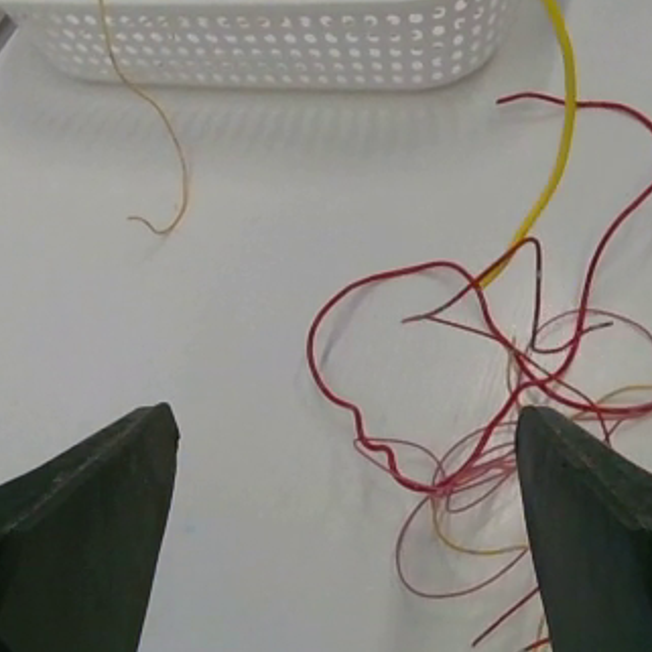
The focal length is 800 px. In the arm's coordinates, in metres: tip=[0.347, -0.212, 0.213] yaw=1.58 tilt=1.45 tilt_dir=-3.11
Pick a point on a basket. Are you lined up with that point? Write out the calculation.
Basket: pixel (407, 27)
Going straight down, the gripper lands at: (457, 636)
Gap right in the image ≈ 0.000 m
Gap up in the image ≈ 0.281 m
Image right, in the arm's axes = (cos(yaw), sin(yaw)) = (cos(1.58), sin(1.58)) = (-0.009, 1.000)
Image up, in the arm's axes = (-sin(yaw), cos(yaw)) = (-1.000, -0.009)
Move = gap right × image right + gap up × image up = 0.000 × (-0.009, 1.000) + 0.281 × (-1.000, -0.009) = (-0.281, -0.003) m
New position = tip + move = (0.347, -0.212) + (-0.281, -0.003) = (0.066, -0.215) m
Length of the move = √((-0.281)² + (-0.003)²) = 0.281 m
Lined up (within 0.02 m)? 0.281 ≥ 0.02, so no
